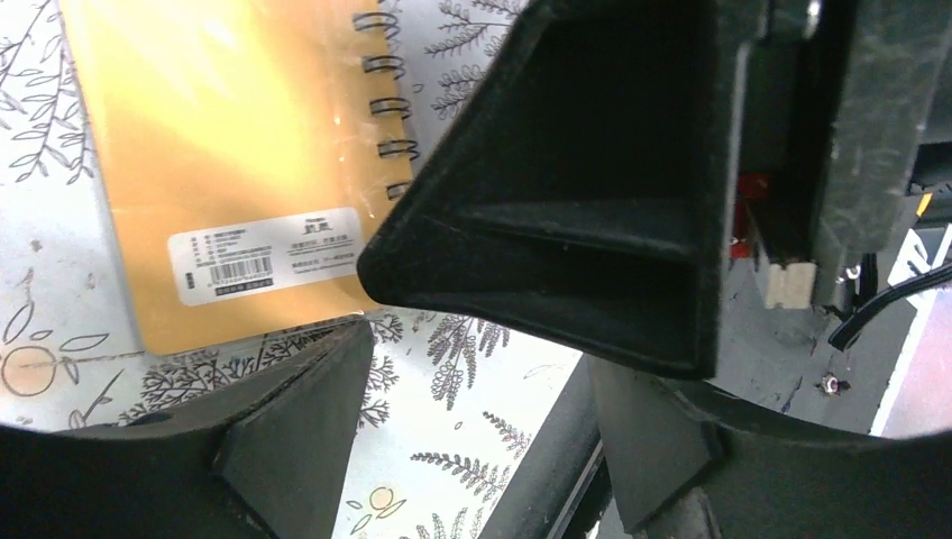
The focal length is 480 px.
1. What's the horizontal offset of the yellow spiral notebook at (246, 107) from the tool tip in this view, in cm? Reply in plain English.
That's 6.3cm left.
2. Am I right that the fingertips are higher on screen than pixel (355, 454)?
Yes.
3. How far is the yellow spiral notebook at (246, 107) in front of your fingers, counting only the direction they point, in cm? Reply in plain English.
About 4.2cm, forward only.
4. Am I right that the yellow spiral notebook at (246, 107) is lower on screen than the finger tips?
No.
